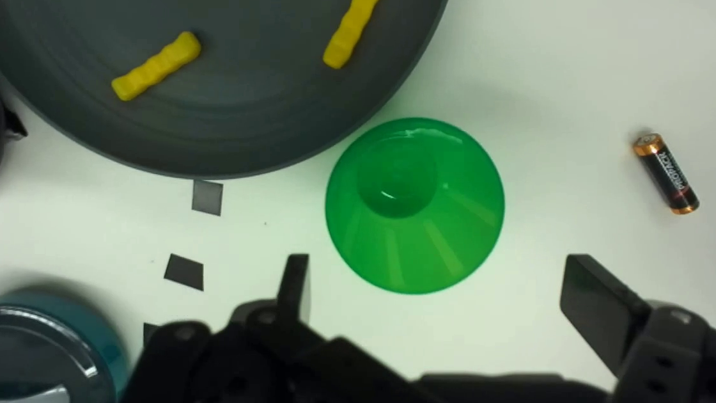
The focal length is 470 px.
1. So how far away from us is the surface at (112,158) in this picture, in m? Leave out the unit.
0.233
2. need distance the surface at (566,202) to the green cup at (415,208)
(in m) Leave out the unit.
0.090
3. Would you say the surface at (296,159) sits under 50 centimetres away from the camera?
Yes.
